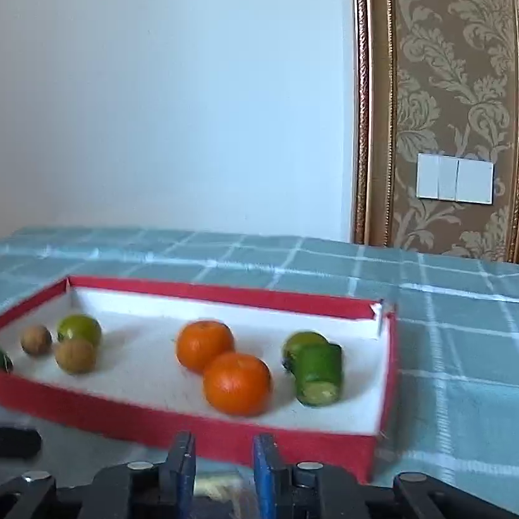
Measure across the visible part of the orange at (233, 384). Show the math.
Real span: about 4.3 cm
Edges: (202, 380), (271, 389)
Span in the image = sqrt((271 - 202)^2 + (389 - 380)^2) = 70 px
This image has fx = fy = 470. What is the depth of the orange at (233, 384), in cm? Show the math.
Depth = focal length * real span / span in the image = 470 * 4.3 / 70 = 28.9 cm
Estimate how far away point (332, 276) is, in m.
0.55
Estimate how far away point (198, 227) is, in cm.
99.2
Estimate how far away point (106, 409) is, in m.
0.26
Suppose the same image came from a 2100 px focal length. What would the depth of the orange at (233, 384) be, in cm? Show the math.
Depth = focal length * real span / span in the image = 2100 * 4.3 / 70 = 129.0 cm
